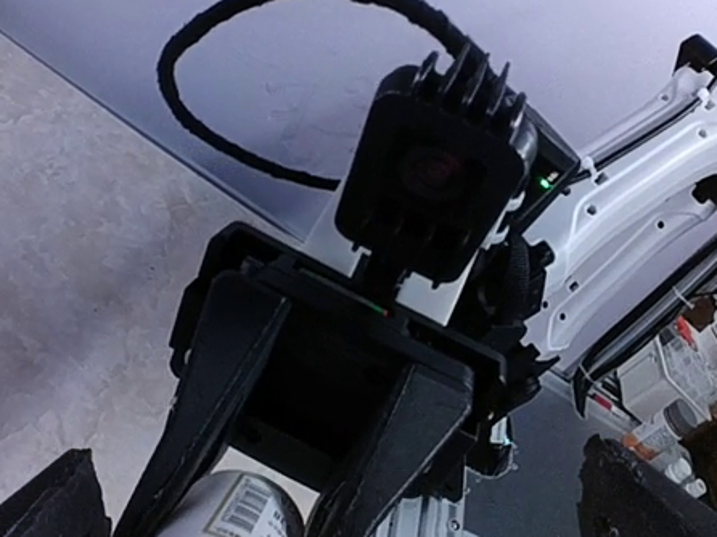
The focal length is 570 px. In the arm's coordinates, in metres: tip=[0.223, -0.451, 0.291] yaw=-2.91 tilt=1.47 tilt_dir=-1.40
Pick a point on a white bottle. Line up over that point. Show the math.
White bottle: pixel (233, 534)
Going straight down, the gripper lands at: (274, 531)
Gap right in the picture ≈ -0.010 m
Gap up in the picture ≈ -0.004 m
Picture right, in the arm's axes = (cos(yaw), sin(yaw)) = (cos(-2.91), sin(-2.91)) = (-0.973, -0.230)
Picture up, in the arm's axes = (-sin(yaw), cos(yaw)) = (0.230, -0.973)
Move = gap right × picture right + gap up × picture up = -0.010 × (-0.973, -0.230) + (-0.004) × (0.230, -0.973) = (0.009, 0.006) m
New position = tip + move = (0.223, -0.451) + (0.009, 0.006) = (0.232, -0.445) m
Length of the move = √(0.009² + 0.006²) = 0.011 m
Lined up to begin with (within 0.02 m)? 0.011 < 0.02, so yes
